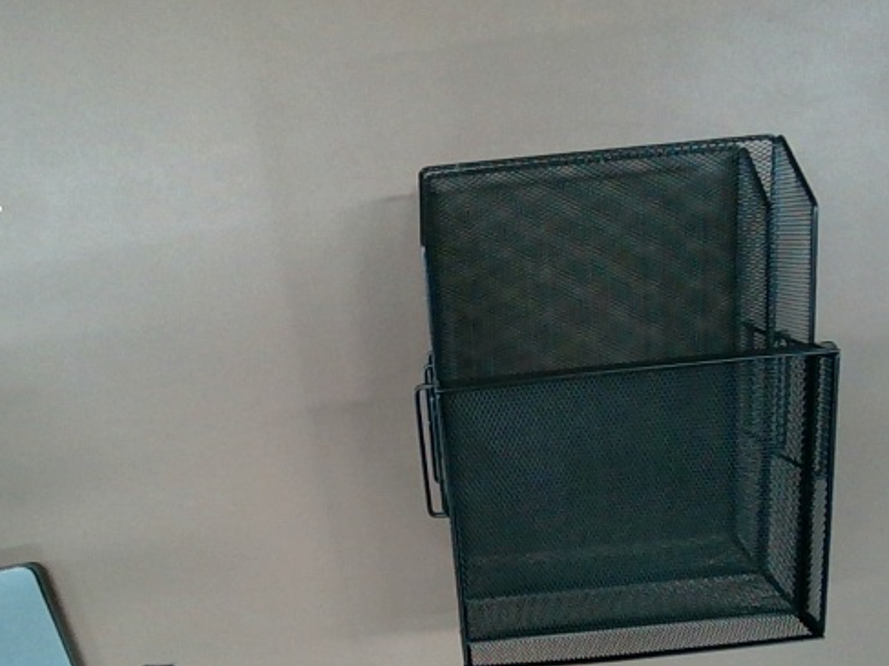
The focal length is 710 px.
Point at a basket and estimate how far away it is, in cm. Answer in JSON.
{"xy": [627, 393], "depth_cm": 58.1}
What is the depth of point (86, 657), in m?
0.650
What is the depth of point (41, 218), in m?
0.547
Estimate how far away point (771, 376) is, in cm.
50.8
